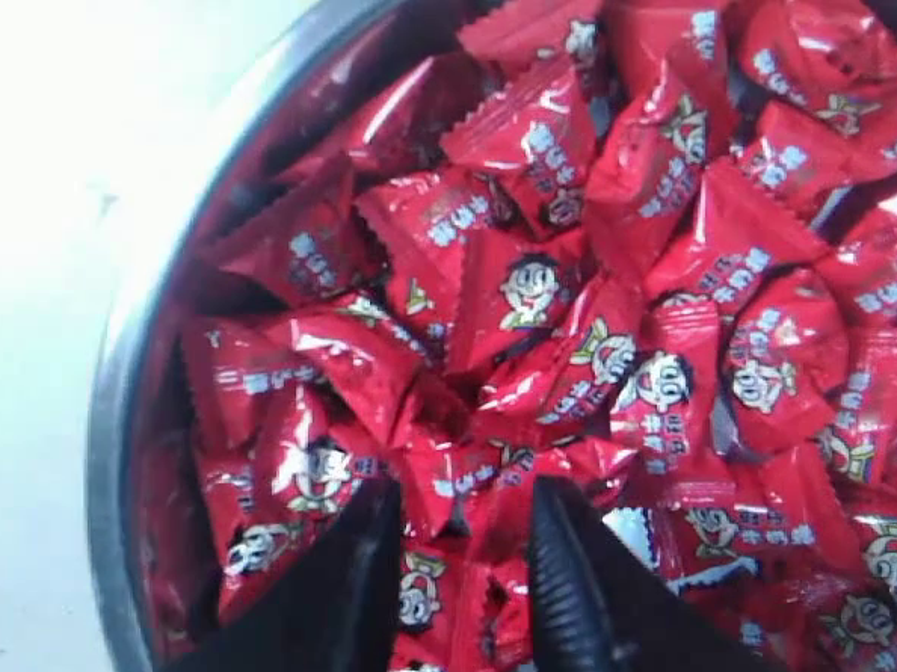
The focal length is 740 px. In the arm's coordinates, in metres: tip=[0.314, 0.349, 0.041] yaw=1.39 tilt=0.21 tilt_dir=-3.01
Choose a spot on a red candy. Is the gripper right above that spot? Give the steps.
Red candy: at (786, 355)
Going straight down, the gripper lands at: (476, 456)
Offset right in the image: about 0.063 m
Offset up in the image: about 0.022 m
Image right, in the arm's axes = (cos(yaw), sin(yaw)) = (cos(1.39), sin(1.39)) = (0.180, 0.984)
Image up, in the arm's axes = (-sin(yaw), cos(yaw)) = (-0.984, 0.180)
Move = offset right * image right + offset up * image up = 0.063 * (0.180, 0.984) + 0.022 * (-0.984, 0.180) = (-0.010, 0.066) m
Target = tip + move = (0.314, 0.349) + (-0.010, 0.066) = (0.304, 0.415) m
Distance to move = sqrt((-0.010)^2 + 0.066^2) = 0.067 m
Lined up (within 0.02 m)? 0.067 >= 0.02, so no
